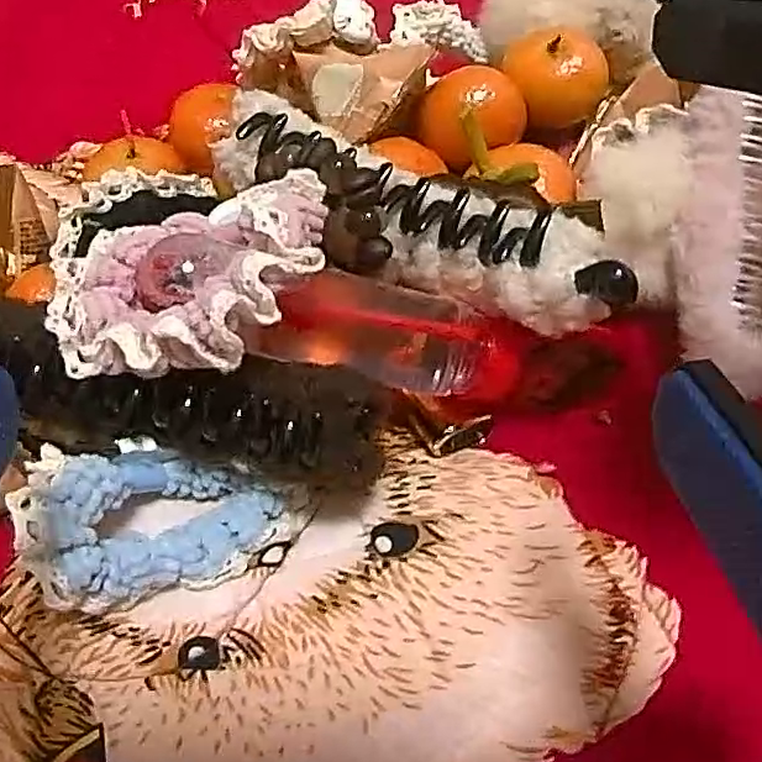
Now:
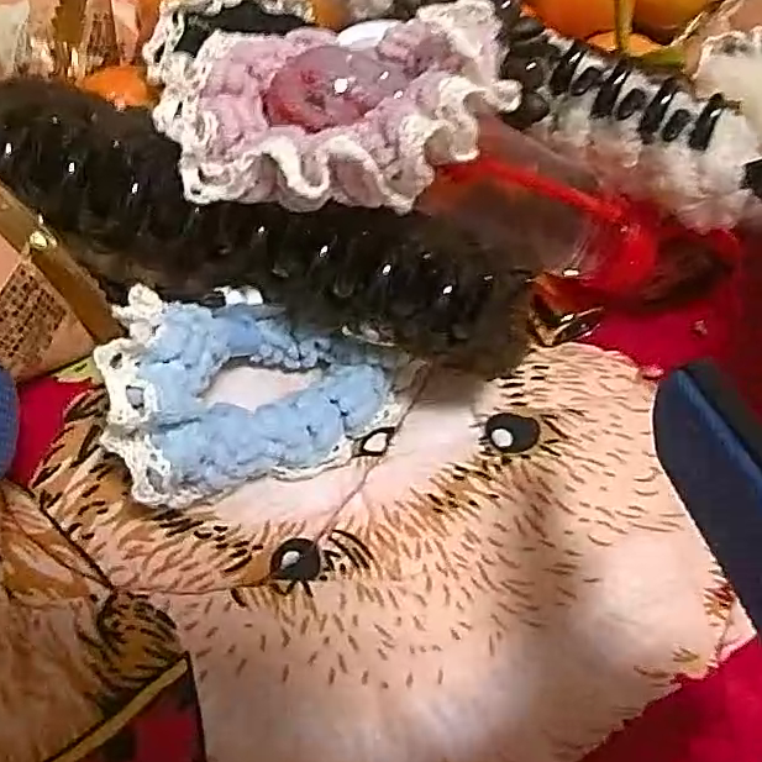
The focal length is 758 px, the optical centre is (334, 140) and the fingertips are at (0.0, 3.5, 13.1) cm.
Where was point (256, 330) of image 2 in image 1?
[160, 470]
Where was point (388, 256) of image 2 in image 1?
[240, 403]
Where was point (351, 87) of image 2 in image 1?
[199, 265]
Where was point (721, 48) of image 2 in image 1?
[612, 139]
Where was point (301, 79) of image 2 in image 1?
[154, 266]
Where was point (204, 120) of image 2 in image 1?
[75, 313]
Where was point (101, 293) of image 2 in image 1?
[29, 450]
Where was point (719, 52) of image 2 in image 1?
[609, 143]
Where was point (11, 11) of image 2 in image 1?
out of view
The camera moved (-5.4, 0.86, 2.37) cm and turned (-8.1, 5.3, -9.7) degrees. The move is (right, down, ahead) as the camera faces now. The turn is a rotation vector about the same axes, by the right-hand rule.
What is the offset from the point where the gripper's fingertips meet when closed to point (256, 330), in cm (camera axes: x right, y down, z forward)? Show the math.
In image 1: (160, 470)
Lens distortion: too large to triangulate
Depth ≈ 14.6 cm
Right of the camera = (x - centre x) · depth / focal length = (256 - 334) · 14.6 / 758 = -1.5 cm
Down from the camera = (y - centre y) · depth / focal length = (330 - 140) · 14.6 / 758 = 3.7 cm
From the fingertips = (right, down, depth) - fingertips = (-1.5, 3.7, 14.6) - (0.0, 3.5, 13.1) = (-1.5, 0.2, 1.5) cm
Between the fingers? maybe
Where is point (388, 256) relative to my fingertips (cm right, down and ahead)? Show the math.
In image 1: (240, 403)
Lens distortion: small
With the camera's turn undone = (240, 403) rotated by (8.1, -5.3, 9.7) degrees = (139, 267)
Shift in x = 139 - 388 = -249 px
Pixels from centre = 139 - 334 = -195 px
Depth = (focal length · move right - pixels from centre · move ahead) / shift = (758 · (-5.4) - (-195) · 2.37) / (-249) = (-4093.2 - (-462.15)) / (-249) = -3631.05 / (-249) = 14.6 cm
Right of the camera = (x - centre x) · depth / focal length = (388 - 334) · 14.6 / 758 = 1.0 cm
Down from the camera = (y - centre y) · depth / focal length = (256 - 140) · 14.6 / 758 = 2.2 cm
From the fingertips = (right, down, depth) - fingertips = (1.0, 2.2, 14.6) - (0.0, 3.5, 13.1) = (1.0, -1.3, 1.5) cm
Between the fingers? no
